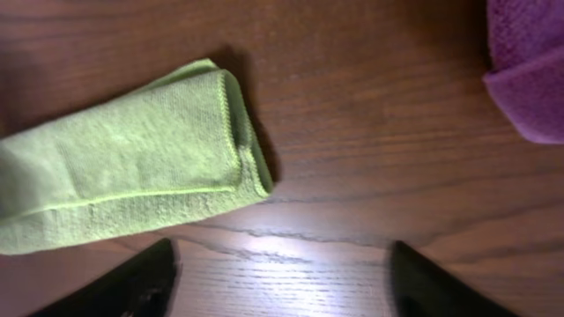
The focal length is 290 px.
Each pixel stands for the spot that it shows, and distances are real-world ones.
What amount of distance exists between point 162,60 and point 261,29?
8.3 cm

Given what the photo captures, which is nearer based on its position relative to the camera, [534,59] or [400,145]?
[534,59]

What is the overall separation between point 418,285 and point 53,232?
12.61 inches

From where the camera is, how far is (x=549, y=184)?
159 millimetres

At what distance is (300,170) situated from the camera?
0.20m

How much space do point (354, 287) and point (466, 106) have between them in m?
0.14

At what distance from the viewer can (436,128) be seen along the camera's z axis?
171 millimetres

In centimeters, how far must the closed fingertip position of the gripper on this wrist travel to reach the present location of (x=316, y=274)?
12.9

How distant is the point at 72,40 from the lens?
0.24m

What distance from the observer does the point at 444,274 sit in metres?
0.07

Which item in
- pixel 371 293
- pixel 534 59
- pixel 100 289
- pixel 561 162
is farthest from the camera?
pixel 371 293

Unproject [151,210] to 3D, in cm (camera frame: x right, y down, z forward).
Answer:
(-10.3, 4.3, 22.8)

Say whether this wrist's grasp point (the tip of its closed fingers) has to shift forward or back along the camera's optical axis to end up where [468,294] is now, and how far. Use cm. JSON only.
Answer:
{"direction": "back", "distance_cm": 3.4}

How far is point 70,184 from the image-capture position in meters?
0.25

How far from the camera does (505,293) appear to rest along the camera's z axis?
0.573ft

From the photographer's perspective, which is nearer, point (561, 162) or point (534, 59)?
point (534, 59)

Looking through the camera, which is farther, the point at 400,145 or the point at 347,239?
the point at 347,239

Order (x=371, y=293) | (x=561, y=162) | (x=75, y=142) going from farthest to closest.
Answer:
(x=75, y=142) > (x=371, y=293) > (x=561, y=162)

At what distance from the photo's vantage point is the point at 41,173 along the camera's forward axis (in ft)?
0.84

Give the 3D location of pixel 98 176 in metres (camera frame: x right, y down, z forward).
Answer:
(-0.152, 0.016, 0.238)

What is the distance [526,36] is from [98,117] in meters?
0.26

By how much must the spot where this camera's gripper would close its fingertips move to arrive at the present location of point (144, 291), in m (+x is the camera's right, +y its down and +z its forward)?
(-0.036, 0.001, -0.019)

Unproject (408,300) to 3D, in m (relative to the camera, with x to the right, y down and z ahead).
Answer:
(0.038, 0.042, 0.083)

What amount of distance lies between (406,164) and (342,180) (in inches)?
1.63

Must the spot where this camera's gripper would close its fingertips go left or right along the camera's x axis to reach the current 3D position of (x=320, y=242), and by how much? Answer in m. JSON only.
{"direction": "right", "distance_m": 0.030}

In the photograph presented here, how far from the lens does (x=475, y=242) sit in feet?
0.57

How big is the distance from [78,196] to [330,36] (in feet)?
0.81
